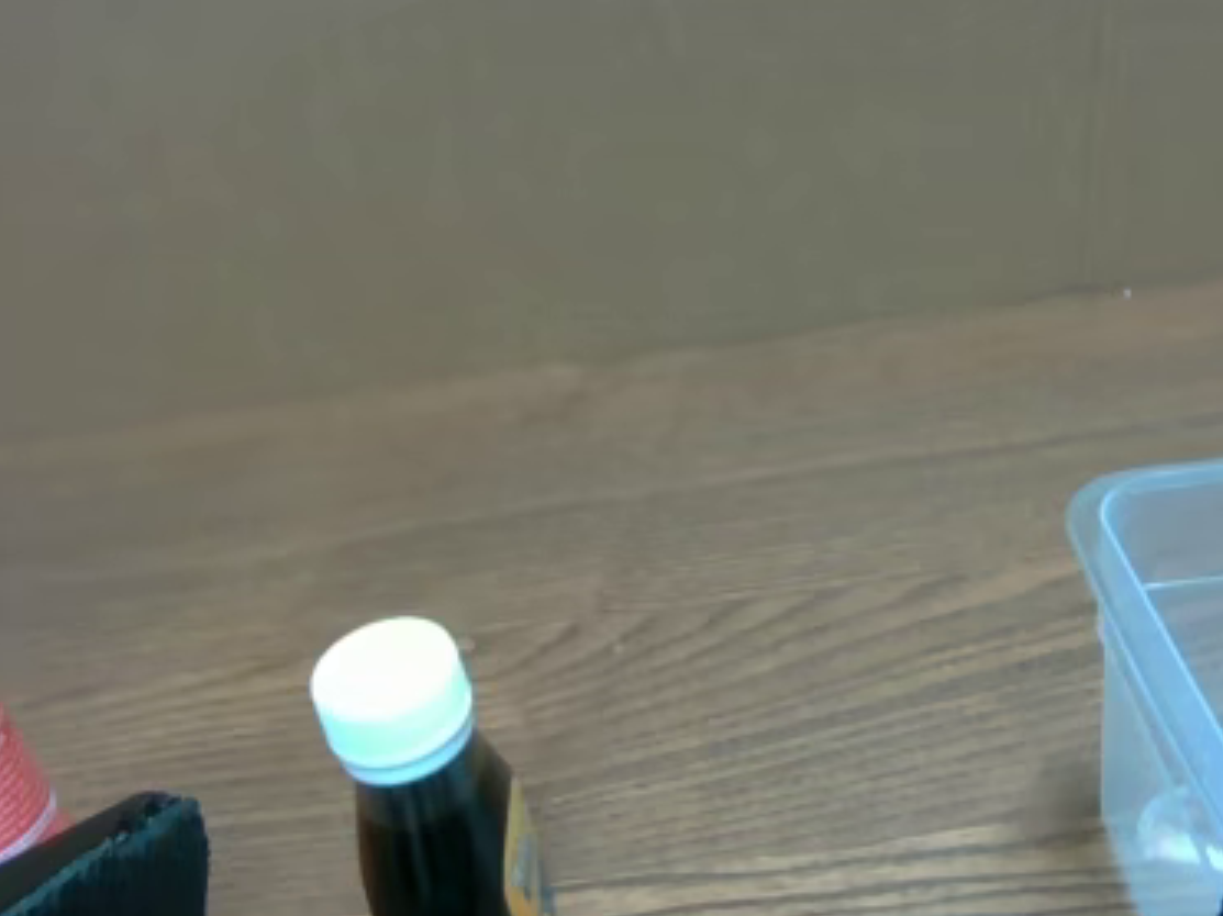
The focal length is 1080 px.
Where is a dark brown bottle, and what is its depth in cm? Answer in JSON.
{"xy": [449, 845], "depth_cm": 22.0}
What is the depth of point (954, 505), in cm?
44.3
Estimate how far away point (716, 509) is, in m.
0.463
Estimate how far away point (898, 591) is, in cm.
39.6
